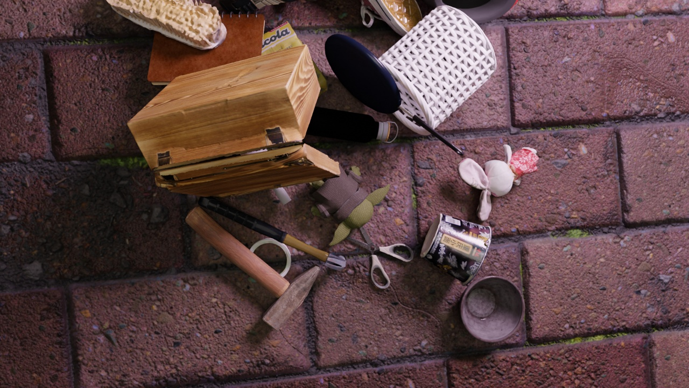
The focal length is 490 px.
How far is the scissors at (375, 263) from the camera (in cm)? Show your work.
Edge pixels: (345, 239), (389, 277)
Actual size across the view: about 12.7 cm
Size in pixels = sqrt((389 - 345)^2 + (277 - 239)^2) = 58 px
Depth = focal length * actual size / size in pixels = 490 * 12.7 / 58 = 107.3 cm
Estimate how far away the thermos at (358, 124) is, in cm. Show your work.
Edge pixels: (310, 121), (397, 134)
Actual size across the view: about 19.0 cm
Size in pixels = sqrt((397 - 310)^2 + (134 - 121)^2) = 88 px
Depth = focal length * actual size / size in pixels = 490 * 19.0 / 88 = 105.8 cm
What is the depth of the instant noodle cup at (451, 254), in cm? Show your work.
Edge pixels: (489, 226), (462, 284)
Actual size across the view: about 13.6 cm
Size in pixels = sqrt((489 - 462)^2 + (284 - 226)^2) = 64 px
Depth = focal length * actual size / size in pixels = 490 * 13.6 / 64 = 104.1 cm
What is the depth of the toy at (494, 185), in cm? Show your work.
Edge pixels: (464, 181), (536, 150)
Actual size across the view: about 17.4 cm
Size in pixels = sqrt((536 - 464)^2 + (181 - 150)^2) = 78 px
Depth = focal length * actual size / size in pixels = 490 * 17.4 / 78 = 109.3 cm
